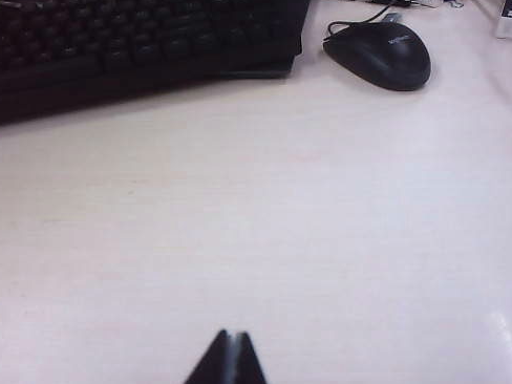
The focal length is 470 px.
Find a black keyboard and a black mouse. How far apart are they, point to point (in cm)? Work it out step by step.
Black keyboard: pixel (108, 36), depth ≈ 40.4 cm
Black mouse: pixel (381, 54), depth ≈ 39.1 cm
Gap across the image ≈ 22.9 cm
Depth gap = 40.4 − 39.1 = 1.3 cm
Straight-line distance = √(gap across the image² + depth gap²) = √(22.9² + 1.3²) = 22.9 cm
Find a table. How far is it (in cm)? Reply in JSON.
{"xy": [281, 230], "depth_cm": 27.9}
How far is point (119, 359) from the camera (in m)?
0.22
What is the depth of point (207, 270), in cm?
25.9
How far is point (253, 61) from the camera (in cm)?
40.7
